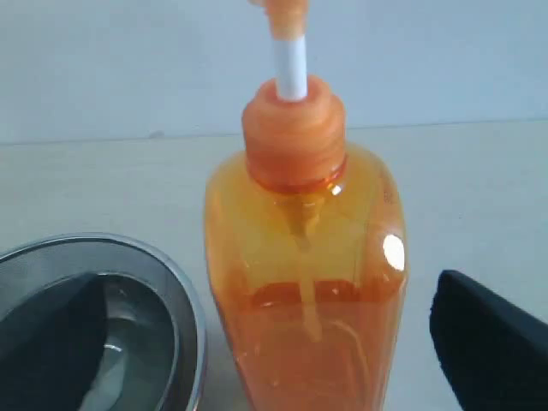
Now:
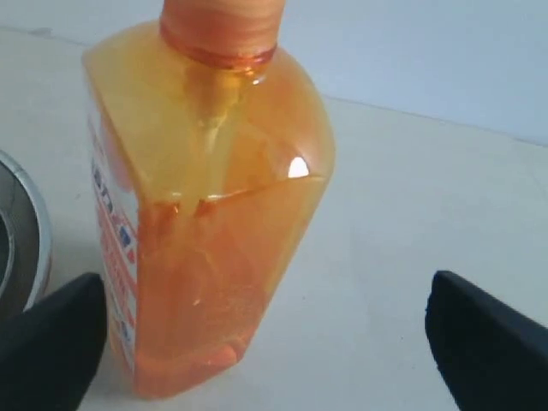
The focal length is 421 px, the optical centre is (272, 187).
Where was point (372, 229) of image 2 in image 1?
[497, 249]
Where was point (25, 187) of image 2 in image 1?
[176, 276]
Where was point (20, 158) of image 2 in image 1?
[162, 248]
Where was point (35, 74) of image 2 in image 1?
[158, 172]
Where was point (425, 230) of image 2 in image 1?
out of view
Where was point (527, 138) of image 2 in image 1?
out of view
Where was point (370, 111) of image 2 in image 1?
[464, 126]
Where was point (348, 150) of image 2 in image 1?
[451, 171]
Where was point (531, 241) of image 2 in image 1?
out of view
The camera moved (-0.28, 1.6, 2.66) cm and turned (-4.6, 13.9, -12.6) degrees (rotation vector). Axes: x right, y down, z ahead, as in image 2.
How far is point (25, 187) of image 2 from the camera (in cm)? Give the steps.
Same point in image 1: (176, 276)
Lens distortion: small
With the camera's turn undone = (176, 276) rotated by (4.6, -13.9, 12.6) degrees = (47, 211)
Shift in y = 211 - 187 = 24 px
Pixels from centre = 211 - 187 = 24 px
Depth = (focal length × move down - pixels from centre × move ahead) / shift = (421 × 1.6 - 24 × 2.66) / 24 = (673.6 - 63.84) / 24 = 609.76 / 24 = 25.4 cm
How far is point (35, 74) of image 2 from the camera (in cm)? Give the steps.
Same point in image 1: (158, 172)
Lens distortion: small
With the camera's turn undone = (158, 172) rotated by (4.6, -13.9, 12.6) degrees = (48, 95)
Shift in y = 95 - 74 = 21 px
Pixels from centre = 95 - 187 = -92 px
Depth = (focal length × move down - pixels from centre × move ahead) / shift = (421 × 1.6 - (-92) × 2.66) / 21 = (673.6 - (-244.72)) / 21 = 918.32 / 21 = 43.7 cm
